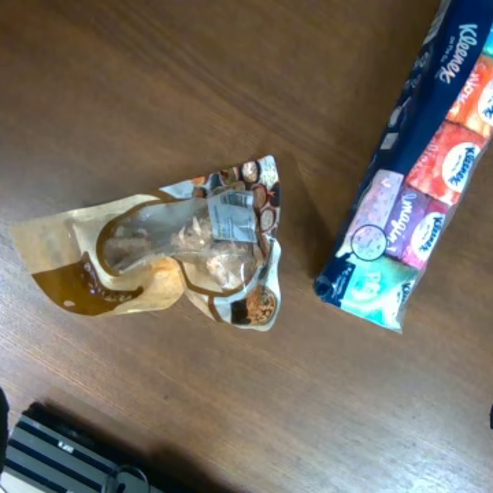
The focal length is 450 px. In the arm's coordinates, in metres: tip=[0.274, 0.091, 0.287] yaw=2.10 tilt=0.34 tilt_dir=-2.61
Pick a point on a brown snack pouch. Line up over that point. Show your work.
Brown snack pouch: pixel (177, 240)
Spot straight below the gripper: (270, 252)
Gap right in the image ≈ -0.075 m
Gap up in the image ≈ 0.008 m
Image right, in the arm's axes = (cos(yaw), sin(yaw)) = (cos(2.10), sin(2.10)) = (-0.505, 0.863)
Image up, in the arm's axes = (-sin(yaw), cos(yaw)) = (-0.863, -0.505)
Move = gap right × image right + gap up × image up = -0.075 × (-0.505, 0.863) + 0.008 × (-0.863, -0.505) = (0.031, -0.069) m
New position = tip + move = (0.274, 0.091) + (0.031, -0.069) = (0.305, 0.022) m
Length of the move = √(0.031² + (-0.069)²) = 0.076 m
Lined up before moving (within 0.02 m)? 0.076 ≥ 0.02, so no
